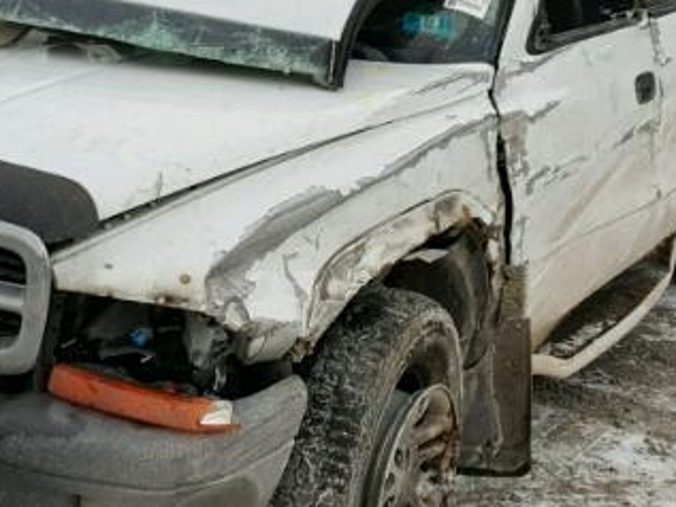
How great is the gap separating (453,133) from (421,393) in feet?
2.04

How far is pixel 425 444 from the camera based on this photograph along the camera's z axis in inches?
126

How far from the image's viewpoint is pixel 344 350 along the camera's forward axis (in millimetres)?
2894

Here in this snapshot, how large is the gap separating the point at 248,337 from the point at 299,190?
1.26 feet

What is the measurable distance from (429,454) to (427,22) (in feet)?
3.73

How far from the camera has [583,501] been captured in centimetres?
395

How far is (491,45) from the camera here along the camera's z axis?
136 inches

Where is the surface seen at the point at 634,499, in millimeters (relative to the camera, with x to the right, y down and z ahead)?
(859, 715, 3992)

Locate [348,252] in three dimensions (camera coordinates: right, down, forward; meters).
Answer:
(0.02, 0.00, 2.75)

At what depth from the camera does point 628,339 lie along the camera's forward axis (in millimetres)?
5521

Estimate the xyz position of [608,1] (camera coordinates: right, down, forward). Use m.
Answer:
(1.08, -1.01, 5.37)

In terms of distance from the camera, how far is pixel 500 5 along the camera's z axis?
11.6ft

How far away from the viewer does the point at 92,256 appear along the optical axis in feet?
7.91

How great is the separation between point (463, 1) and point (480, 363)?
97 cm

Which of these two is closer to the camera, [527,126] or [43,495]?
[43,495]

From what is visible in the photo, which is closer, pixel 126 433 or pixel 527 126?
pixel 126 433

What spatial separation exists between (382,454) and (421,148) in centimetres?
70

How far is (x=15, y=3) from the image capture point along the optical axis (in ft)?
11.2

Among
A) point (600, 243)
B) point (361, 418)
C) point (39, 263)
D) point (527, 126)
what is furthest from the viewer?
point (600, 243)

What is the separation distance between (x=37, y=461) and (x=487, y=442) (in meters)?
1.56

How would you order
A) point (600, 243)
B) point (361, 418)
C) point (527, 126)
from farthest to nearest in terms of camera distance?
point (600, 243) → point (527, 126) → point (361, 418)

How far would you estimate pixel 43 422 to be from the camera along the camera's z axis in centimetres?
241

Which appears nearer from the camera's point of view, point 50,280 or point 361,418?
point 50,280
